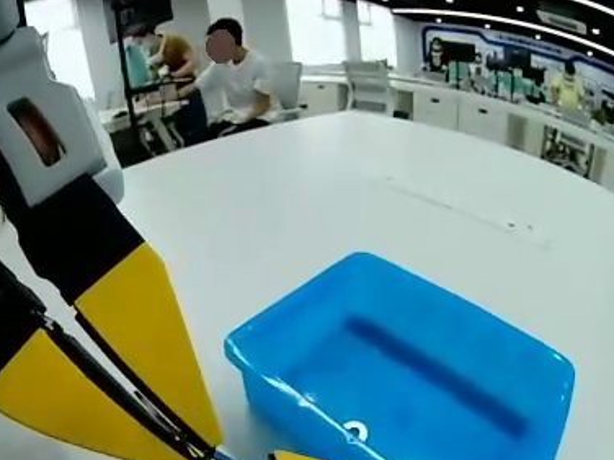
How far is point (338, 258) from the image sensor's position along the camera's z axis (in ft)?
1.086

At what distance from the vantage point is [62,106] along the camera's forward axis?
0.065 m

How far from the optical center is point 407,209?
43.0 centimetres

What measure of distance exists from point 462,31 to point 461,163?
6.222m

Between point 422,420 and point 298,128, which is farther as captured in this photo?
point 298,128

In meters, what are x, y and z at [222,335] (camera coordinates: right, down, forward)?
(-0.060, 0.077, 0.238)

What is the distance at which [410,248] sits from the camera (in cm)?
34.7

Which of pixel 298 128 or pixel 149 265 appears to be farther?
pixel 298 128

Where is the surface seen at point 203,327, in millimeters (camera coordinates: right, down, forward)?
(-77, 73, 245)

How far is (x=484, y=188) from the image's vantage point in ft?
1.698

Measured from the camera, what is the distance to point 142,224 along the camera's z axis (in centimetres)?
40.9

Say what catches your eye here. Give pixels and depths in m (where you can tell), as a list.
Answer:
- tweezers (136,392)
- blue container (443,377): 0.196 m

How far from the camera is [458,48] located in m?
4.100

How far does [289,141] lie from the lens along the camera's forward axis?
747 mm

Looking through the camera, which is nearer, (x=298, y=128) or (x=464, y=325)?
(x=464, y=325)

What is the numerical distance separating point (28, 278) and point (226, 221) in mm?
253

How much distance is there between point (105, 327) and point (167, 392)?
0.063 ft
